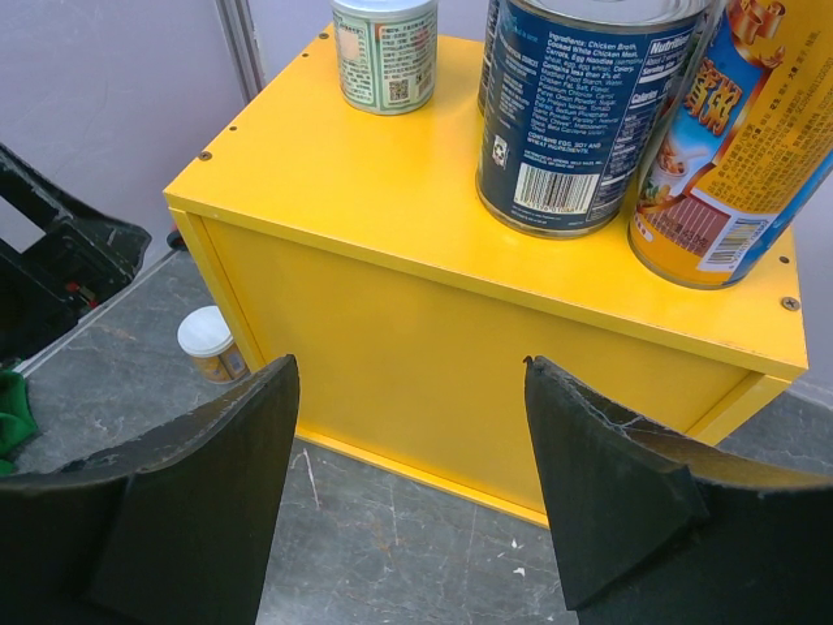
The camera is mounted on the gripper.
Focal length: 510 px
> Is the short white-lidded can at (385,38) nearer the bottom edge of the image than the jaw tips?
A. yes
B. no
B.
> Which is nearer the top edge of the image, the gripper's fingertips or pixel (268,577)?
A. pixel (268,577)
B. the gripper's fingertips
B.
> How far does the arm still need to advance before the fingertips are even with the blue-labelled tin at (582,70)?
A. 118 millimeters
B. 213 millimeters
A.
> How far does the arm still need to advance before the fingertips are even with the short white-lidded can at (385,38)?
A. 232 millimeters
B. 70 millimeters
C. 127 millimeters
A.
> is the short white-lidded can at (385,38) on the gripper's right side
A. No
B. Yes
A.
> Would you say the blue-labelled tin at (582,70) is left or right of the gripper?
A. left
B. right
B.
